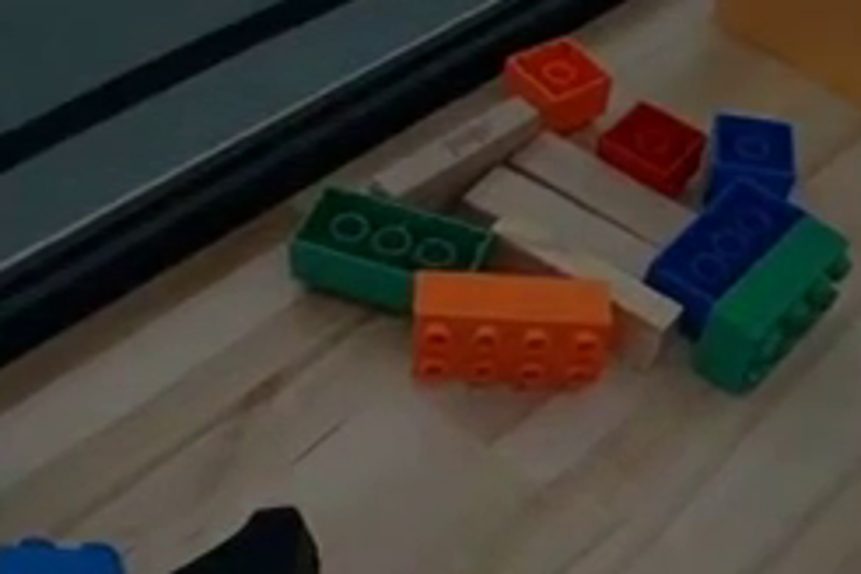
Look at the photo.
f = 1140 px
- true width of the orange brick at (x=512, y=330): 4 cm
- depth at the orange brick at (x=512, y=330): 37 cm
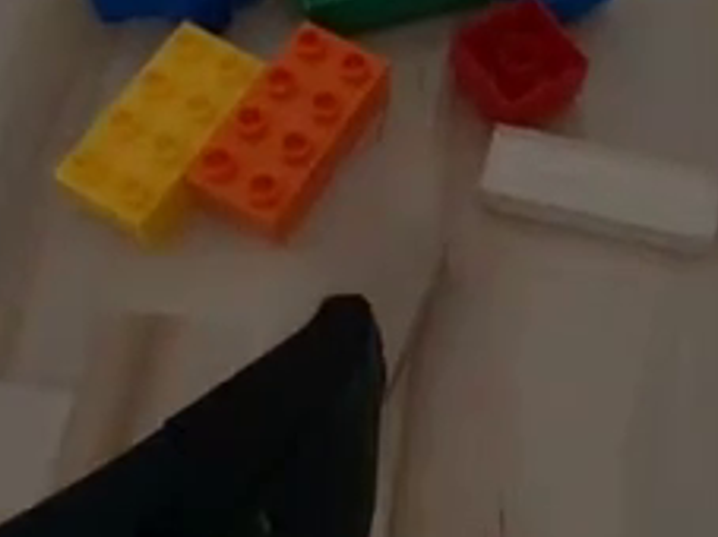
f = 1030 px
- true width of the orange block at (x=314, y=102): 3 cm
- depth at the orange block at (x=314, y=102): 31 cm
